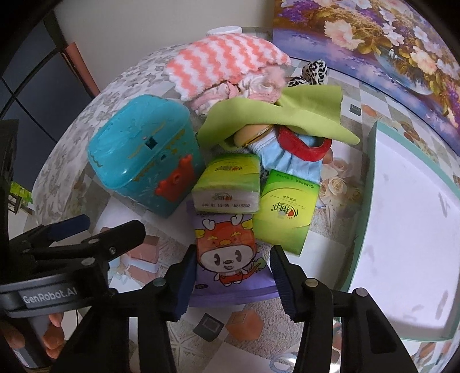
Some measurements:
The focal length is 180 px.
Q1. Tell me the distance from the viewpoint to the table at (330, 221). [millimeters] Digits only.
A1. 147

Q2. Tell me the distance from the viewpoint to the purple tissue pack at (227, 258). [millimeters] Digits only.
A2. 109

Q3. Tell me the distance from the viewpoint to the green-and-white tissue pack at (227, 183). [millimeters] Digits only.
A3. 118

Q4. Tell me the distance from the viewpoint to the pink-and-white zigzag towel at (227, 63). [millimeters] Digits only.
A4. 132

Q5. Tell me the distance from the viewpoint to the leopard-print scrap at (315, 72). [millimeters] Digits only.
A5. 118

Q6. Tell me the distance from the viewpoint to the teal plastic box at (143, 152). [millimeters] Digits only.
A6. 96

